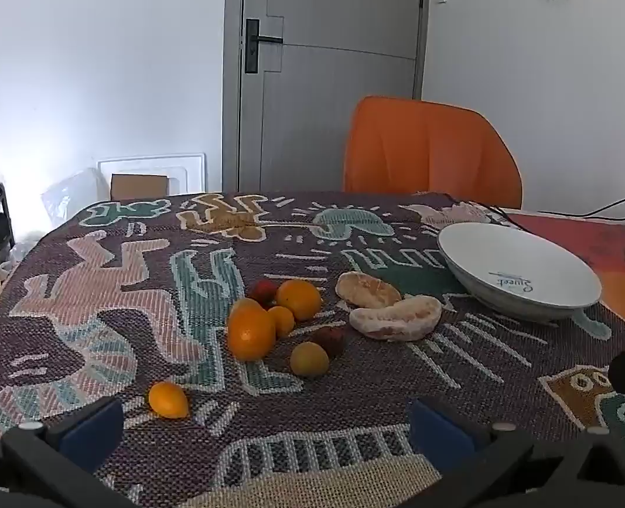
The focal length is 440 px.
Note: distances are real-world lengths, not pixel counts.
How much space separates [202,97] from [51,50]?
0.687 metres

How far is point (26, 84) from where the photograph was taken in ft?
4.682

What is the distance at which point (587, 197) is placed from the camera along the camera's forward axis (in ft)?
3.381

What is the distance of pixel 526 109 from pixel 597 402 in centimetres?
120.5

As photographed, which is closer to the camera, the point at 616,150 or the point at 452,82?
the point at 616,150

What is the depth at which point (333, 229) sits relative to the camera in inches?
22.18

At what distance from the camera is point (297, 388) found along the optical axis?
29.5cm

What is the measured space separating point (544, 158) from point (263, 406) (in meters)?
1.248

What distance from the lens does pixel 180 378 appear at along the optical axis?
0.291 metres

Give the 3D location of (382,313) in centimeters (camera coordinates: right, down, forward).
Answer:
(6.0, 4.9, 36.6)

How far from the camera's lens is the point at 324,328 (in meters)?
0.332

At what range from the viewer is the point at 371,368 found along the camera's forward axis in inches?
12.65

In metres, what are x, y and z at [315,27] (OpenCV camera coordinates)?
(0.031, -0.949, 1.654)

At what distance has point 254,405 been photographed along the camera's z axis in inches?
10.75

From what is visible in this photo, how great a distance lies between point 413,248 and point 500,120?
1101 mm

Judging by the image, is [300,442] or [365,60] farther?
[365,60]

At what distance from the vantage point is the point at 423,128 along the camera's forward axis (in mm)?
1001

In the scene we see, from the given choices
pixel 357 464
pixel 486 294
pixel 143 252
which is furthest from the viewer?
pixel 143 252

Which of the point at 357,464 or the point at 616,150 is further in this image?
the point at 616,150

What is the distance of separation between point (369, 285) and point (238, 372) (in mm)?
161

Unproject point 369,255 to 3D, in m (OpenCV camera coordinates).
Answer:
(0.065, 0.001, 0.496)

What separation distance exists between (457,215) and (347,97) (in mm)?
1316

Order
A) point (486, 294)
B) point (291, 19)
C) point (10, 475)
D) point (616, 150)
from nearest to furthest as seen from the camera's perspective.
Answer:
point (10, 475)
point (486, 294)
point (616, 150)
point (291, 19)
